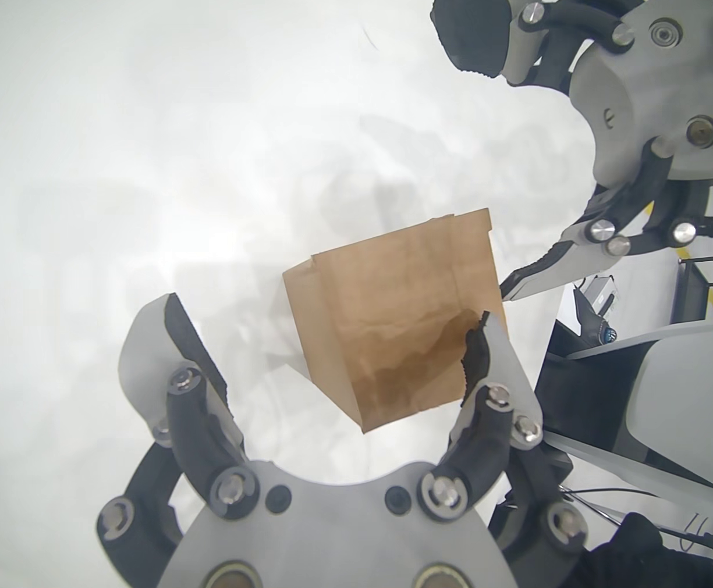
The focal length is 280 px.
Prompt: What distance is there between the spot at pixel column 619, row 569 and the carton located at column 393, row 318 (centimetres)?
Response: 90.4

Prompt: Hey, which is nearer the camera, the spot at pixel column 350, row 27 or the carton located at column 393, row 318?
Response: carton located at column 393, row 318

Prompt: The spot at pixel column 418, row 237 and the spot at pixel column 600, row 276: which one is nearer to the camera?
Response: spot at pixel column 418, row 237

Prompt: Guess how far the spot at pixel column 67, row 205 is from the lens. Use centimetres.
Response: 13.9

Prompt: is the spot at pixel column 305, row 113 nearer to camera compared to the spot at pixel column 619, row 569
Response: yep

Prompt: How far away does the spot at pixel column 494, row 134 sit from the point where this was shot (centimetres)?
Response: 28.0

